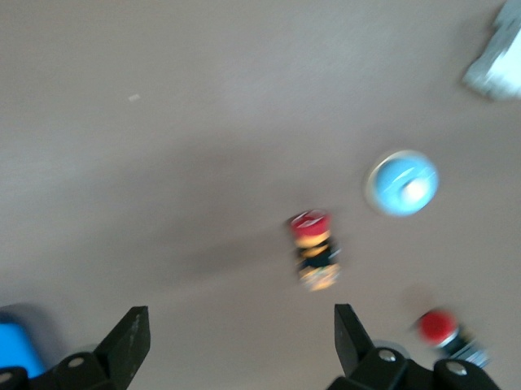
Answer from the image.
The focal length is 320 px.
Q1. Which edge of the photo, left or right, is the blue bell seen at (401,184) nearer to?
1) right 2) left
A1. 1)

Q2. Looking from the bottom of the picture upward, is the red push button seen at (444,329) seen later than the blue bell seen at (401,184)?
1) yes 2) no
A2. 2)

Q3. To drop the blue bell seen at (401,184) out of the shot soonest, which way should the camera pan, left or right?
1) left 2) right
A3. 1)

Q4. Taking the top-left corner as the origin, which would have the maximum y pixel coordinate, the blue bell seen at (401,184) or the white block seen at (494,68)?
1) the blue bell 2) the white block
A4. 1)

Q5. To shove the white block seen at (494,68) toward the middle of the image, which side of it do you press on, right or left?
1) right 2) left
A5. 1)

